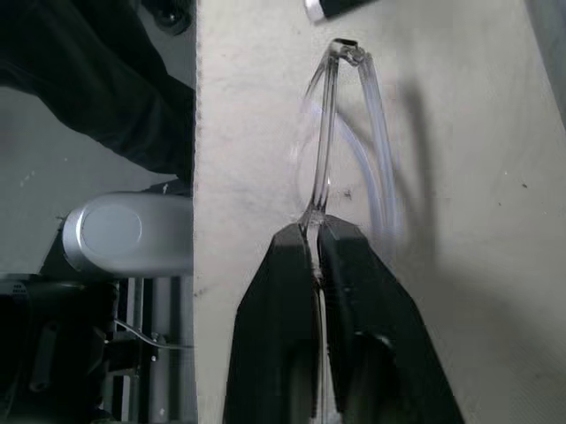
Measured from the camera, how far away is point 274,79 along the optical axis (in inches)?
5.93

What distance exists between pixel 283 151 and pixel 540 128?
0.083 meters

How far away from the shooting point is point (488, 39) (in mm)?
115

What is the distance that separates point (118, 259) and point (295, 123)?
0.788ft

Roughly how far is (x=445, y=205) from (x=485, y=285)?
25mm

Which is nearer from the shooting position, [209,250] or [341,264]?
[341,264]

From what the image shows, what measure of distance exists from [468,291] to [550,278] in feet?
0.065

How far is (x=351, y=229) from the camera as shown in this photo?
88mm

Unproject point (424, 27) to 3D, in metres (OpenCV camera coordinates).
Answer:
(0.051, -0.065, 0.125)

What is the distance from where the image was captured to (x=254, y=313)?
66 millimetres

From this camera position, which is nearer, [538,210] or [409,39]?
[538,210]

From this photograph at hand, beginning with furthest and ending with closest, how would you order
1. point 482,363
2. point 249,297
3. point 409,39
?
point 409,39
point 482,363
point 249,297

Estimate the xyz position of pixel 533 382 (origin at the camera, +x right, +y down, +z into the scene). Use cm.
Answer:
(6.3, 4.3, 8.8)

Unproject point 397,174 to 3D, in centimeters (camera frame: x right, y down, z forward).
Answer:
(3.8, -1.2, 11.5)

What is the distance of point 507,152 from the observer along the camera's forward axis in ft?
0.340

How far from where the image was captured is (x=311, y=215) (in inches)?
4.74

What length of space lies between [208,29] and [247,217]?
0.106m

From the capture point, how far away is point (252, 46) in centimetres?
16.2

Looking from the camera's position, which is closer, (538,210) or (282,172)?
(538,210)

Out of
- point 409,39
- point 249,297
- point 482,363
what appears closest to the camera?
point 249,297

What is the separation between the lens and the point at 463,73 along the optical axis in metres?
0.115

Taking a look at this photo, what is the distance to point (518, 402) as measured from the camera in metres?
0.088

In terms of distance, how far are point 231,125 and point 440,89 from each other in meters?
0.084
